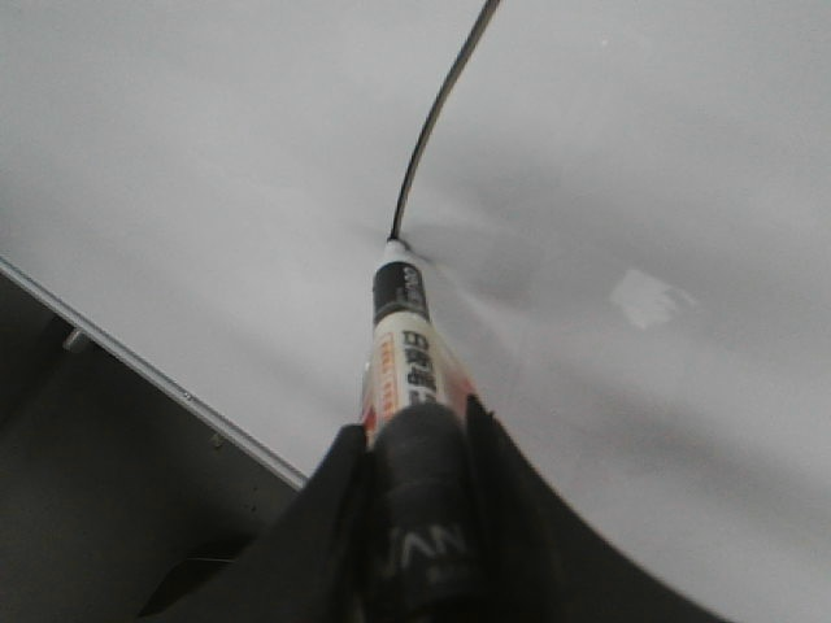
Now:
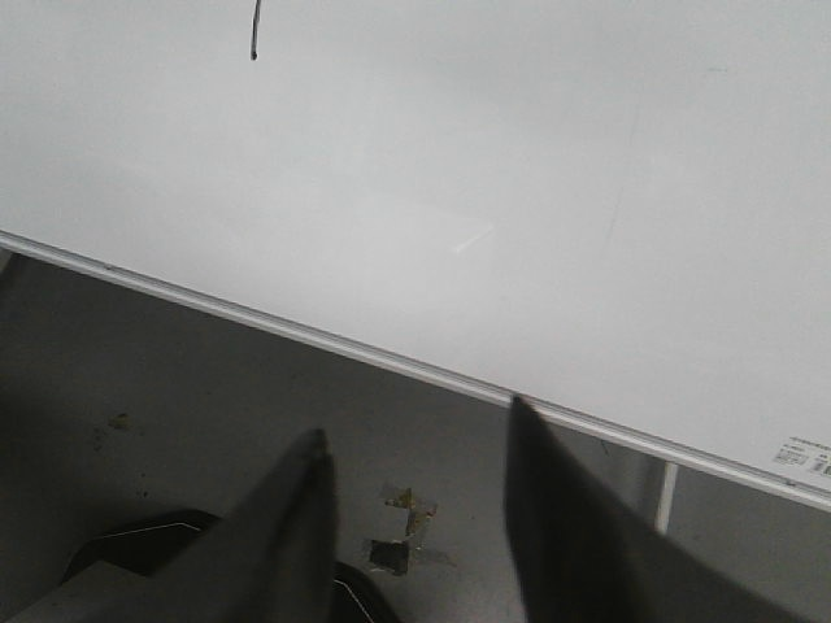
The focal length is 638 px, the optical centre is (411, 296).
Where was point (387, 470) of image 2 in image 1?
hidden
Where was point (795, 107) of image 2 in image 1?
out of view
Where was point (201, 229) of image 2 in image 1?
[298, 403]
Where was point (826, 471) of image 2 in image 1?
out of view
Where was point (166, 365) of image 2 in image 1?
hidden
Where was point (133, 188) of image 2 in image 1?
[218, 331]
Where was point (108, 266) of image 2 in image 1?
[188, 395]
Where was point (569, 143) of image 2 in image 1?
out of view
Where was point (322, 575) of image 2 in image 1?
on the gripper
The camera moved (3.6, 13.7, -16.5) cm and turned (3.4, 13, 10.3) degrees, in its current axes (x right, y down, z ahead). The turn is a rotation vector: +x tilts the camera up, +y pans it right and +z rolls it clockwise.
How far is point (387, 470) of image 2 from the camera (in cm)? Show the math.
Match in image 1: hidden, so can't triangulate
Depth by eye ≈ 114.6 cm
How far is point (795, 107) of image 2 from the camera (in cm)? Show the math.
Match in image 1: out of view, so can't triangulate
Depth by eye ≈ 30.6 cm
